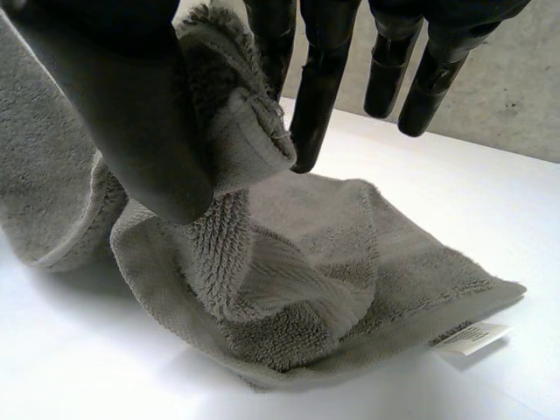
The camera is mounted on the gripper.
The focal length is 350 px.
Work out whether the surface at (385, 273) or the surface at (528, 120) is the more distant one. surface at (528, 120)
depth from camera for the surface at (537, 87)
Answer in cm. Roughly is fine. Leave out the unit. 56
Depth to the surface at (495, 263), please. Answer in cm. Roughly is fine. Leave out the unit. 29
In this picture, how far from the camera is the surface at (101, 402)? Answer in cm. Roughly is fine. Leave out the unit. 17
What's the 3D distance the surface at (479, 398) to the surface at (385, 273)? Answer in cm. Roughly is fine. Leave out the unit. 10
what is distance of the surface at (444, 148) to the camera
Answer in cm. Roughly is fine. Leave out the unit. 59
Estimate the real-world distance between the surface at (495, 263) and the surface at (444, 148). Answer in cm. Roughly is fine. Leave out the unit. 35
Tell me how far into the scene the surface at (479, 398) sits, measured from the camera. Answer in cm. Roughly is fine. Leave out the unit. 18
